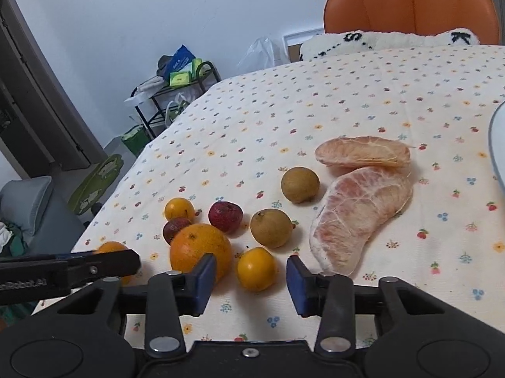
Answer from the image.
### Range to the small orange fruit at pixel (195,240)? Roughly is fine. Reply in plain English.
That's 18 cm.

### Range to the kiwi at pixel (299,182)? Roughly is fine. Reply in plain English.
That's 20 cm.

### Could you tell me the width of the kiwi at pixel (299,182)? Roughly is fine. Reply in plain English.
About 3 cm, judging by the image.

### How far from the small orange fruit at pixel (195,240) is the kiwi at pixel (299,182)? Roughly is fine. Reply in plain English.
~8 cm

